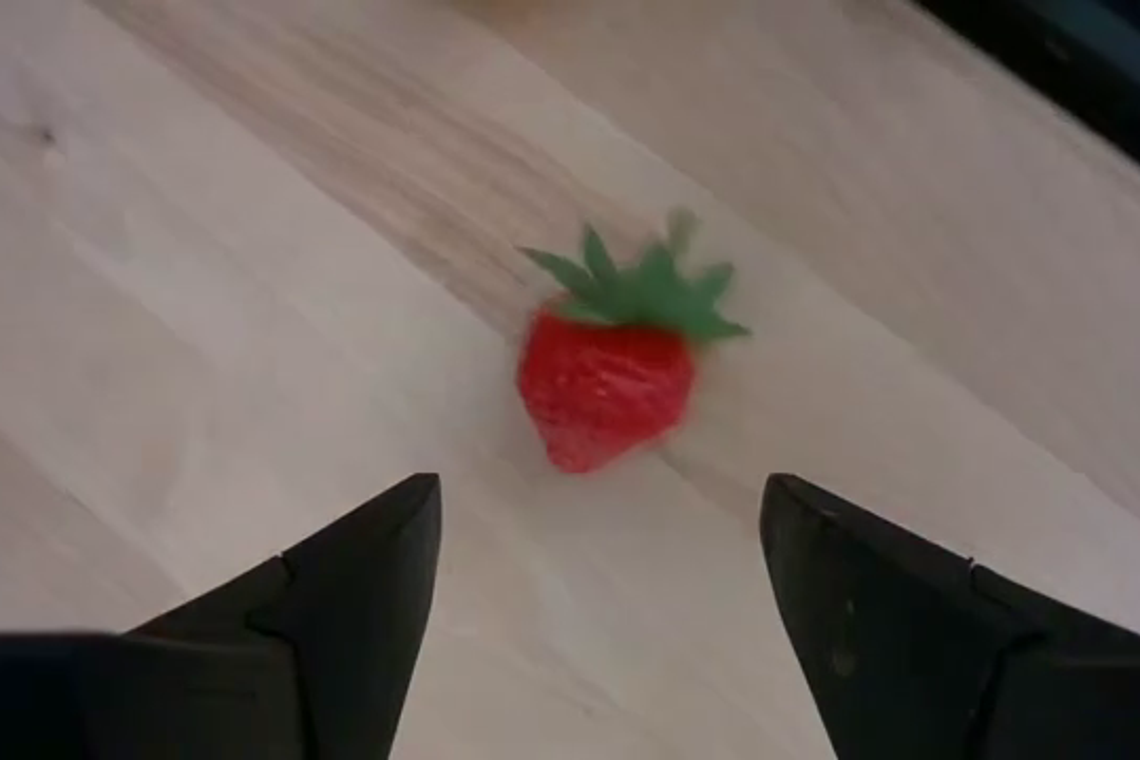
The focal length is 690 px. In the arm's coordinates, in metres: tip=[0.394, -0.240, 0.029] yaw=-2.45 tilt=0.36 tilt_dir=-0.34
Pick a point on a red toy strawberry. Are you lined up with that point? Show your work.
Red toy strawberry: at (600, 385)
Going straight down, the gripper lands at: (621, 478)
Offset right in the image ≈ -0.001 m
Offset up in the image ≈ 0.019 m
Image right, in the arm's axes = (cos(yaw), sin(yaw)) = (cos(-2.45), sin(-2.45)) = (-0.770, -0.638)
Image up, in the arm's axes = (-sin(yaw), cos(yaw)) = (0.638, -0.770)
Move = offset right · image right + offset up · image up = -0.001 · (-0.770, -0.638) + 0.019 · (0.638, -0.770) = (0.013, -0.014) m
Goal = tip + move = (0.394, -0.240) + (0.013, -0.014) = (0.407, -0.254) m
Distance to move = √(0.013² + (-0.014)²) = 0.019 m
Lined up (within 0.02 m)? 0.019 < 0.02, so yes
